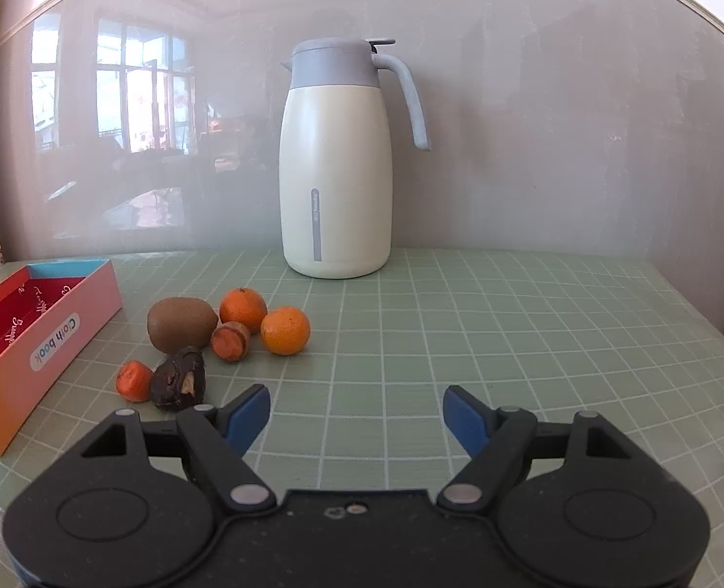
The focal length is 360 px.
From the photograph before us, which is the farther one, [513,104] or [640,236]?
[640,236]

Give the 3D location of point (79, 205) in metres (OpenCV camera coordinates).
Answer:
(-0.524, -0.172, 0.508)

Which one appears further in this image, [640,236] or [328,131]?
[640,236]

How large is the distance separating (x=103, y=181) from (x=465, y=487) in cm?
68.0

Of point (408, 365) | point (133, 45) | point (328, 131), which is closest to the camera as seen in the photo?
point (408, 365)

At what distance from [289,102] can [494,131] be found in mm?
278

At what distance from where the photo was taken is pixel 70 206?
510mm

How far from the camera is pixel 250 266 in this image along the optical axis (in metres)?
0.446

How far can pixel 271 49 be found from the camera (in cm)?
40.6

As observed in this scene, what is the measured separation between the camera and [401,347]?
0.294 m

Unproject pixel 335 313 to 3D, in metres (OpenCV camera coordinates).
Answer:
(-0.025, 0.018, 0.341)

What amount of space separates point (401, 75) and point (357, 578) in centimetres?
39.3

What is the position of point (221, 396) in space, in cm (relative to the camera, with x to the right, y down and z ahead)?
(-10.0, 7.3, 23.7)

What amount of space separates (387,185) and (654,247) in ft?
1.660

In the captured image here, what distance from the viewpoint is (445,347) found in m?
0.292

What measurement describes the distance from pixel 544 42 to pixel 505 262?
13.19 inches

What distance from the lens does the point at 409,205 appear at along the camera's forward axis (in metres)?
0.498

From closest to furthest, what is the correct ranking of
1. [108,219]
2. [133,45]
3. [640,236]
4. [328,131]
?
[328,131]
[133,45]
[640,236]
[108,219]

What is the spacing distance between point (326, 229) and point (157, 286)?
0.726 ft

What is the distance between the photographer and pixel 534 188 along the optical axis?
47.2cm

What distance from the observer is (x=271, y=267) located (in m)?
0.443

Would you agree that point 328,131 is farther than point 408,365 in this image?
Yes

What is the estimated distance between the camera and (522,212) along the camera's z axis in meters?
0.489
